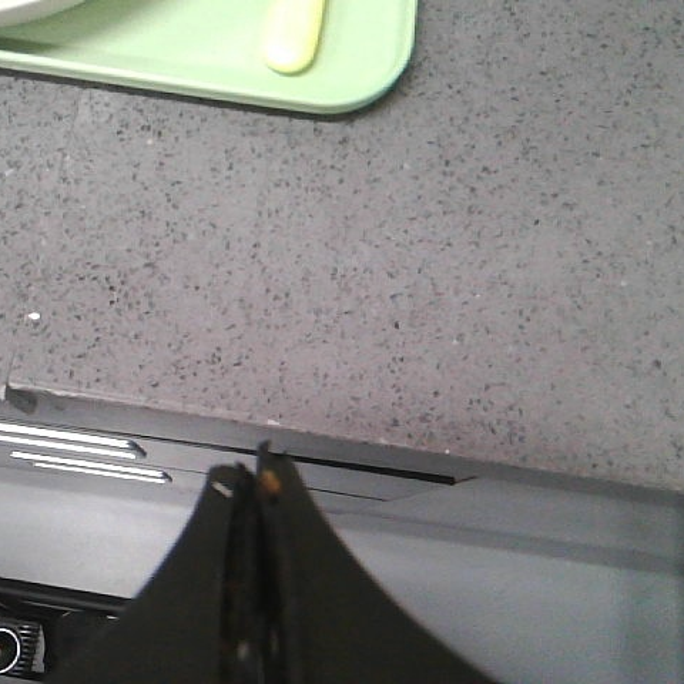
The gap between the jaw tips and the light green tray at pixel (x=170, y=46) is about 9 inches.
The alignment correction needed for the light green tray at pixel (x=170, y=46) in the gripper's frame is 1 inch to the left and 3 inches up.
